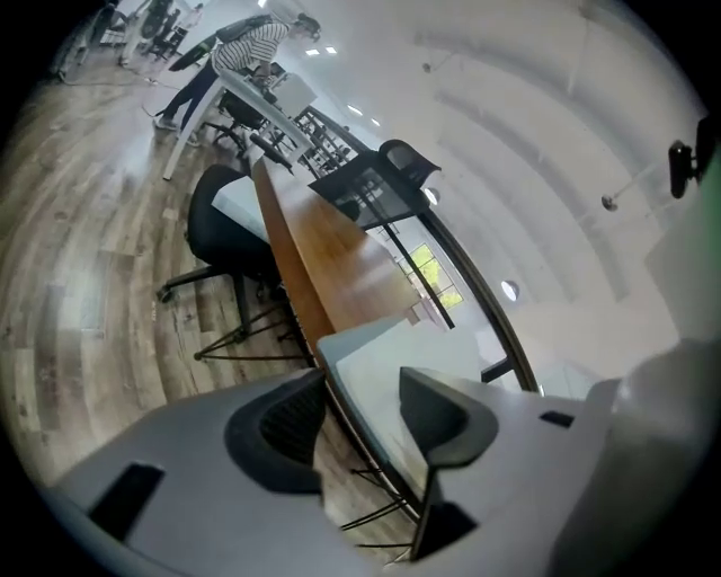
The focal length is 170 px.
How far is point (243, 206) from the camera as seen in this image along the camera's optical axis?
0.43 m

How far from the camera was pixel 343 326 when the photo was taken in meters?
0.13

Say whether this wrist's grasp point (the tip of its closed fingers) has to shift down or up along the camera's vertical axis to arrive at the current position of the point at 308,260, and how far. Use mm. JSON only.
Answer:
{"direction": "up", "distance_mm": 76}

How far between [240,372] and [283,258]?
76.2 cm

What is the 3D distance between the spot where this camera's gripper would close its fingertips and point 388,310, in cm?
13.2

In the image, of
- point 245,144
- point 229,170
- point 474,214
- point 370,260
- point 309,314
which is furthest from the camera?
point 474,214

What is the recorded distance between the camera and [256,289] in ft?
2.87

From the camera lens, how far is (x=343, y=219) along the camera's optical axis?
0.35 meters

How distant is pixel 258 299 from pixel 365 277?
86.2 centimetres

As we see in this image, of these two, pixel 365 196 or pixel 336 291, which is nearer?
pixel 336 291

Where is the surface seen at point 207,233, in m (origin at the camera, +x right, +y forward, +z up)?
(-0.404, 0.351, 0.142)

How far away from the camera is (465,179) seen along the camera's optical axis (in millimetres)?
3806

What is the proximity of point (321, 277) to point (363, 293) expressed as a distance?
0.07 meters

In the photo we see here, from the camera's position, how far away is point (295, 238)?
0.466ft

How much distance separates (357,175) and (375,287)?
718 millimetres

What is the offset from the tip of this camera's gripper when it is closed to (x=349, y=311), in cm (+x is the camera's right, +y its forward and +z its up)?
(-1.7, 3.8, 3.2)

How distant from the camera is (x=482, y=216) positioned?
162.63 inches

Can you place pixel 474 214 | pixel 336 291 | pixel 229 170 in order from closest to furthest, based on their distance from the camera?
pixel 336 291, pixel 229 170, pixel 474 214

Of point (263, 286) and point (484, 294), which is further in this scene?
point (263, 286)

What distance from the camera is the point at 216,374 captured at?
0.52m

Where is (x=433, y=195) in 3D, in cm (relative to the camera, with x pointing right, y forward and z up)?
(183.6, 378.6, 231.6)

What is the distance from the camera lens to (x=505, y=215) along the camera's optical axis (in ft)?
10.85

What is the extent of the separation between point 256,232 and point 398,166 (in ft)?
2.14

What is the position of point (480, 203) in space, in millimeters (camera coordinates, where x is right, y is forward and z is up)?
(3347, 3873, 2342)

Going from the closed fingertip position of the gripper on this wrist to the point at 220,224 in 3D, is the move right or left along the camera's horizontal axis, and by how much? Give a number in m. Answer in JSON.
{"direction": "left", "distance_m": 0.413}

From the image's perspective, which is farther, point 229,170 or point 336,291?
point 229,170

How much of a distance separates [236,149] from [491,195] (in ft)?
17.16
